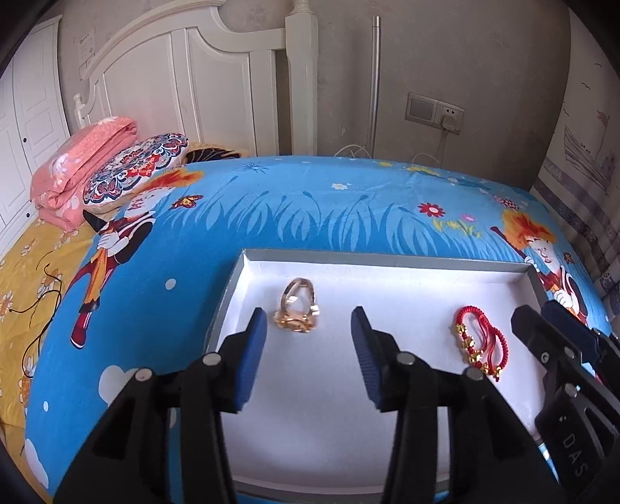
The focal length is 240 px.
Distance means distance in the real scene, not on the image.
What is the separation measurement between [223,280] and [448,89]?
728 mm

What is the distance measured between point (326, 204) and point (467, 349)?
22.1 centimetres

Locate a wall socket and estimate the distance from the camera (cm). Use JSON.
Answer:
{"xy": [434, 113], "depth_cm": 53.3}

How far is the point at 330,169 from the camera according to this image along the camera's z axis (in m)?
0.347

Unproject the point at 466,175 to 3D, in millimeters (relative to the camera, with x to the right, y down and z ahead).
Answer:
(303, -153, 368)

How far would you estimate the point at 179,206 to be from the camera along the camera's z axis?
0.949ft

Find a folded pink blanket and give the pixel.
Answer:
(78,171)

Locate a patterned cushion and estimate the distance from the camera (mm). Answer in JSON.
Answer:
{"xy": [136, 171], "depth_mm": 452}

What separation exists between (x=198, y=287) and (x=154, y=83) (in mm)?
959

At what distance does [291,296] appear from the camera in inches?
7.15

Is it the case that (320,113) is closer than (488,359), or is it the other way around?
(488,359)

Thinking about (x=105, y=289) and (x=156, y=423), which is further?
(x=105, y=289)

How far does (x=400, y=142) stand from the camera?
2.080 feet

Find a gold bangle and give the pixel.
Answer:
(297, 306)

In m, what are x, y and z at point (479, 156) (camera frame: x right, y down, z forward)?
(0.534, -0.312, 0.563)

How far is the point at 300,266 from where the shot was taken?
0.194 meters

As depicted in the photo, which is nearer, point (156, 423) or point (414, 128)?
point (156, 423)

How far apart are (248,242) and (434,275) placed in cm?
18.4

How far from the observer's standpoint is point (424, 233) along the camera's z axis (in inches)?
9.83

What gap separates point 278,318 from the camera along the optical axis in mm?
171

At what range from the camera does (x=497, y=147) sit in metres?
0.518
